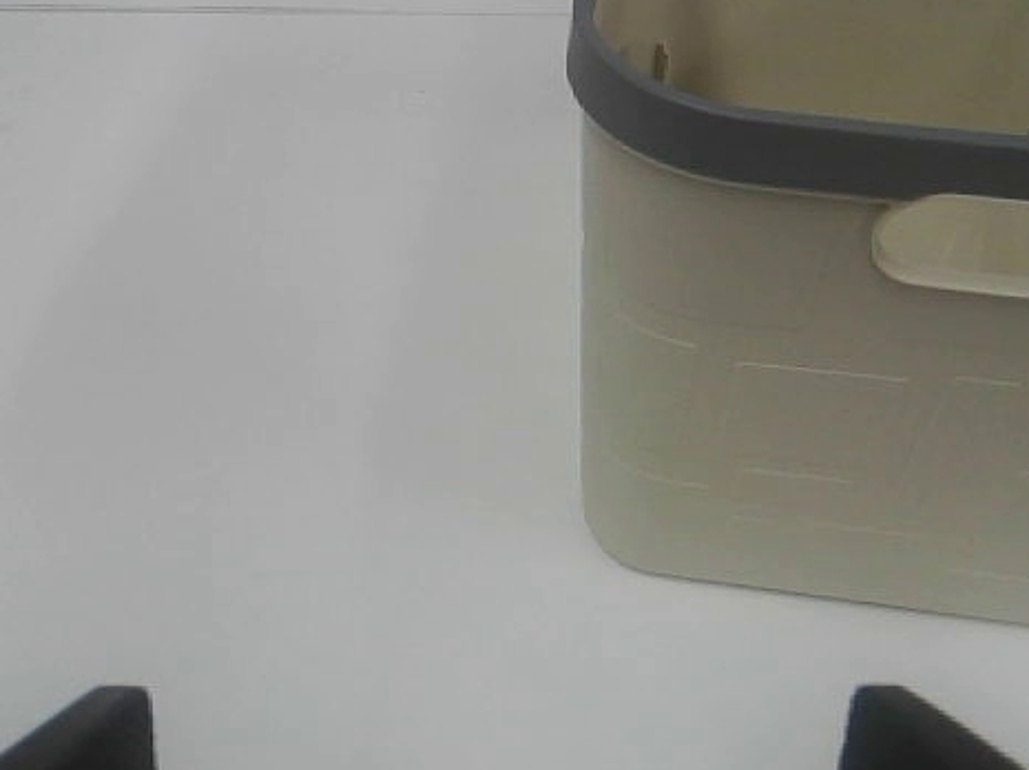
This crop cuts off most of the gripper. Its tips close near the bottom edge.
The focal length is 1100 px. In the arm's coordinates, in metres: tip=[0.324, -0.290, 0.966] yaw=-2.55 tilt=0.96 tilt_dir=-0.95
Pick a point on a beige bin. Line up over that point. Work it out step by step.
Beige bin: at (828, 428)
Spot straight below the gripper: below the picture
Gap right in the picture ≈ 0.098 m
Gap up in the picture ≈ 0.153 m
Picture right, in the arm's axes = (cos(yaw), sin(yaw)) = (cos(-2.55), sin(-2.55)) = (-0.830, -0.558)
Picture up, in the arm's axes = (-sin(yaw), cos(yaw)) = (0.558, -0.830)
Move = gap right × picture right + gap up × picture up = 0.098 × (-0.830, -0.558) + 0.153 × (0.558, -0.830) = (0.004, -0.182) m
Goal = tip + move = (0.324, -0.290) + (0.004, -0.182) = (0.328, -0.472) m
Length of the move = √(0.004² + (-0.182)²) = 0.182 m
Lined up before the move (within 0.02 m)? 0.182 ≥ 0.02, so no
